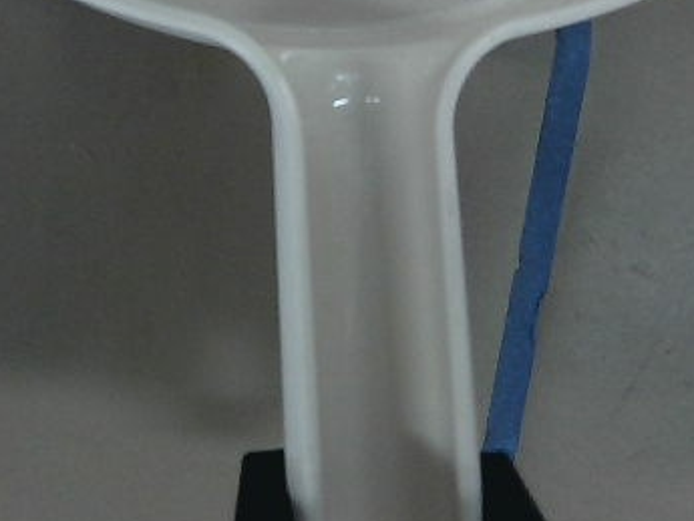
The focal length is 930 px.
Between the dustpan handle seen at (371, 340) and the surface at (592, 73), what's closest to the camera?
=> the dustpan handle seen at (371, 340)
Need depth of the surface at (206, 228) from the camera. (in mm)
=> 244 millimeters
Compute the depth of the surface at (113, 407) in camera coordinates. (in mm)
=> 250 millimeters
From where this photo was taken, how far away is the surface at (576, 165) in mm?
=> 255 millimeters
